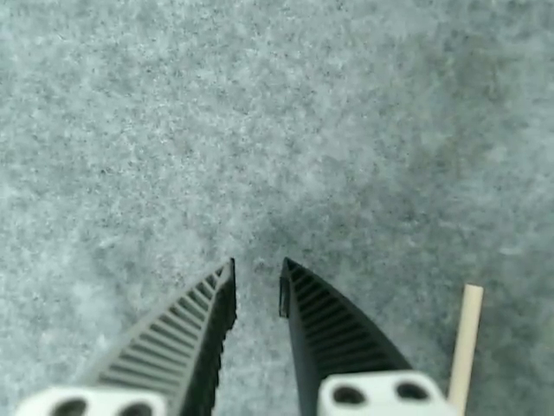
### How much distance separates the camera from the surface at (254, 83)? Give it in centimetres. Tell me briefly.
From the lens, the surface at (254, 83) is about 14.3 centimetres away.

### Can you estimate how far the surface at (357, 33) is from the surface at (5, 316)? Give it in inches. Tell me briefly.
The surface at (357, 33) lies at a distance from the surface at (5, 316) of about 6.7 inches.

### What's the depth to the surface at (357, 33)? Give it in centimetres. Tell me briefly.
From the viewpoint of this photo, the surface at (357, 33) is 14.1 centimetres away.

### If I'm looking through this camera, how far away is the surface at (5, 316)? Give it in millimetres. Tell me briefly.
From where the picture was taken, the surface at (5, 316) is about 152 millimetres away.

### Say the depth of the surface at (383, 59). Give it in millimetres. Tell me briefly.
The range from the camera to the surface at (383, 59) is 140 millimetres.

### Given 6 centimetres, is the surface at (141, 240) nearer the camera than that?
No.

